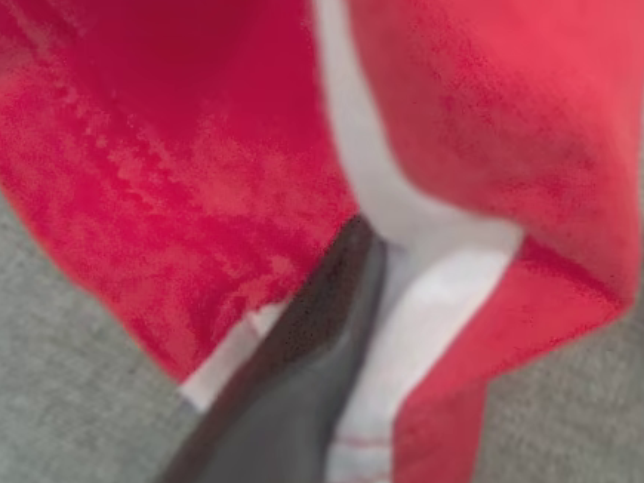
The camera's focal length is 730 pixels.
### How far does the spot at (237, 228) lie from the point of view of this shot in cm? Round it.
9

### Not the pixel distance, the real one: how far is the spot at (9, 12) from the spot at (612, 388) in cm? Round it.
9

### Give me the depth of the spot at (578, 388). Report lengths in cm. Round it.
8

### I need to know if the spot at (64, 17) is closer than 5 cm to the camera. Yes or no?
no

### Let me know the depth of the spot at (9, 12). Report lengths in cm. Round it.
10

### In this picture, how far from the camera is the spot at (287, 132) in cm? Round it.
9

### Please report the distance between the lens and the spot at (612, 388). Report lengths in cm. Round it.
8

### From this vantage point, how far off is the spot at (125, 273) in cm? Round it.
9

